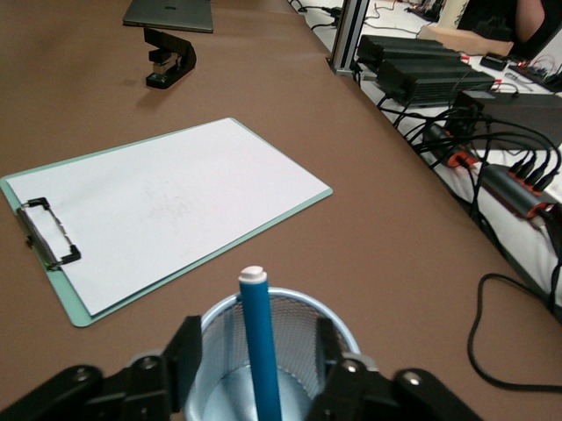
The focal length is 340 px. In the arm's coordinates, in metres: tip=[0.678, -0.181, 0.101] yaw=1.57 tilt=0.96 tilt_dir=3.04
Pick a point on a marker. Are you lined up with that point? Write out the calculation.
Marker: at (261, 352)
Spot straight below the gripper: (257, 351)
Gap right in the image: about 0.002 m
Gap up in the image: about 0.000 m
Image right, in the arm's axes = (cos(yaw), sin(yaw)) = (cos(1.57), sin(1.57)) = (0.001, 1.000)
Image up, in the arm's axes = (-sin(yaw), cos(yaw)) = (-1.000, 0.001)
Move = gap right * image right + gap up * image up = 0.002 * (0.001, 1.000) + 0.000 * (-1.000, 0.001) = (0.000, 0.002) m
Target = tip + move = (0.678, -0.181) + (0.000, 0.002) = (0.678, -0.179) m
Distance to move = sqrt(0.000^2 + 0.002^2) = 0.002 m
Lined up (within 0.02 m)? 0.002 < 0.02, so yes
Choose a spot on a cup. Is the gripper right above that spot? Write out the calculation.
Cup: at (295, 305)
Spot straight below the gripper: (257, 351)
Gap right in the image: about 0.021 m
Gap up in the image: about 0.029 m
Image right, in the arm's axes = (cos(yaw), sin(yaw)) = (cos(1.57), sin(1.57)) = (0.001, 1.000)
Image up, in the arm's axes = (-sin(yaw), cos(yaw)) = (-1.000, 0.001)
Move = gap right * image right + gap up * image up = 0.021 * (0.001, 1.000) + 0.029 * (-1.000, 0.001) = (-0.029, 0.021) m
Target = tip + move = (0.678, -0.181) + (-0.029, 0.021) = (0.649, -0.160) m
Distance to move = sqrt((-0.029)^2 + 0.021^2) = 0.036 m
Lined up (within 0.02 m)? 0.036 >= 0.02, so no
